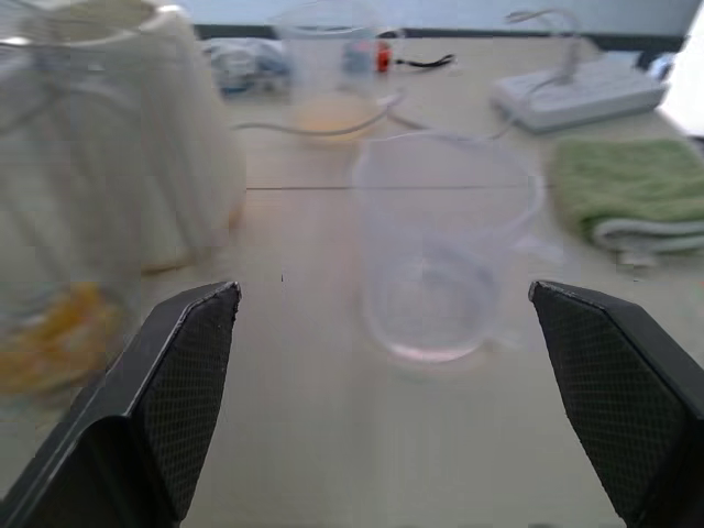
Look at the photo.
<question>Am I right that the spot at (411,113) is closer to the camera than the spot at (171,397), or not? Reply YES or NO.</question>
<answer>NO</answer>
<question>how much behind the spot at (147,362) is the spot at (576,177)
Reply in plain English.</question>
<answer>Depth difference is 29.1cm.</answer>
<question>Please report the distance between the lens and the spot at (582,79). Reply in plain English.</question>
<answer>Maybe 46.7cm.</answer>
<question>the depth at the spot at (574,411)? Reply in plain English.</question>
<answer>8.2cm.</answer>
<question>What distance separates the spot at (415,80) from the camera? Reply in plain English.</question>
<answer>53.4cm from the camera.</answer>
